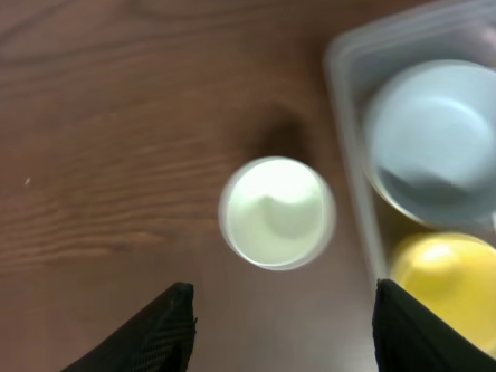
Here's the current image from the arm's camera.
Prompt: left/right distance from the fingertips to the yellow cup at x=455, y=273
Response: right: 11.9 cm

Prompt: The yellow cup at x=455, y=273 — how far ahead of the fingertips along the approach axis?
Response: 11.4 cm

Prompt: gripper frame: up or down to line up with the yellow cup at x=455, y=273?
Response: down

